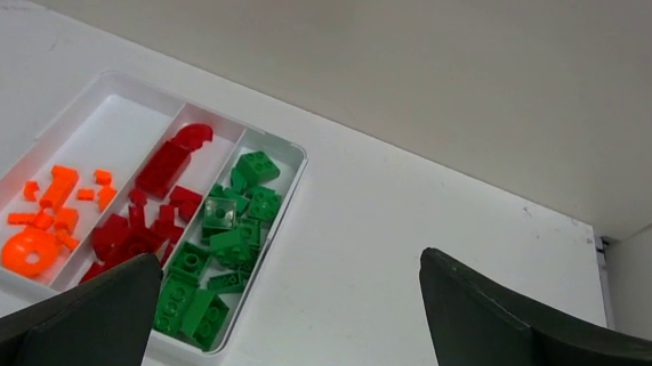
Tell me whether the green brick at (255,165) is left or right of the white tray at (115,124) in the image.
Right.
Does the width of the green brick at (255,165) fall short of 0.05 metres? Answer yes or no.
Yes.
